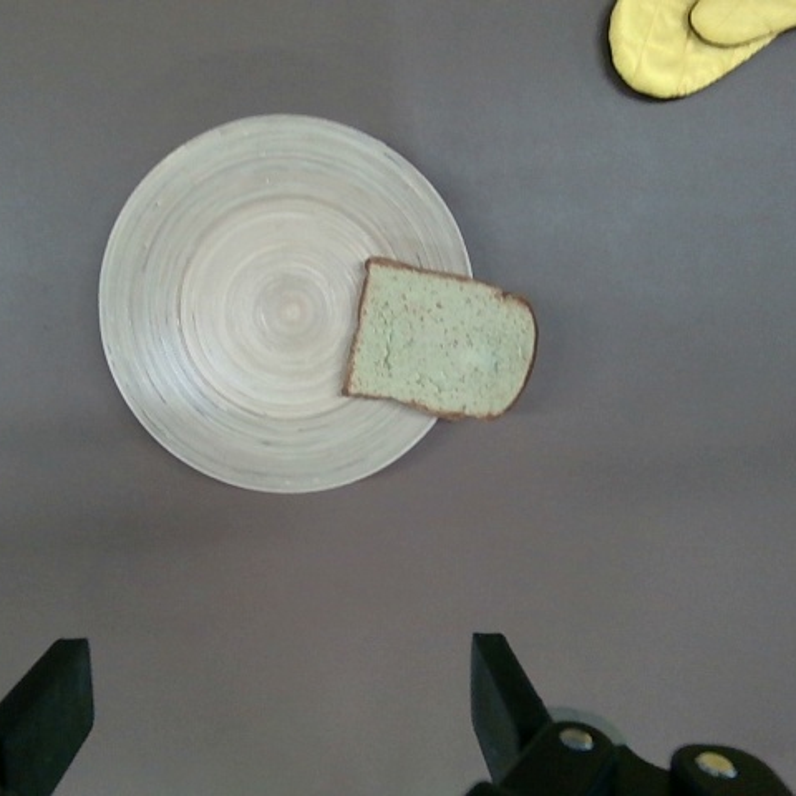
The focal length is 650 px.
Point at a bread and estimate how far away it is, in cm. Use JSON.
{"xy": [443, 340], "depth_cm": 50.4}
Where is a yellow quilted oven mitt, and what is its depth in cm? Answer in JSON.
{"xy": [664, 62], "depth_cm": 50.1}
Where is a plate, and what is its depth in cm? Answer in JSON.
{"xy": [241, 244], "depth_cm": 53.2}
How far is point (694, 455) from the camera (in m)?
0.570
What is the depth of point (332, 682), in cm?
61.2
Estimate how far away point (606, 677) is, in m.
0.607
